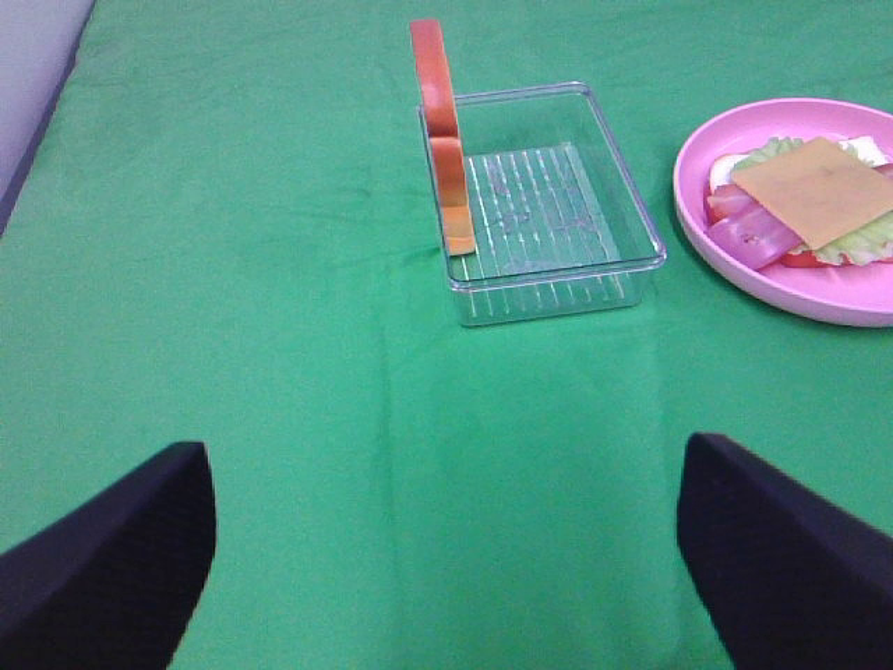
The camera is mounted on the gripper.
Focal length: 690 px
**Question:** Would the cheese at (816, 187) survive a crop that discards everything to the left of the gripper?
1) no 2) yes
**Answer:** 2

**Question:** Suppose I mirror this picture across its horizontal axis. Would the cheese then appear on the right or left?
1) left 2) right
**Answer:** 2

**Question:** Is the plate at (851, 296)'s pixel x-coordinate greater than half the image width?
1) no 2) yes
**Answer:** 2

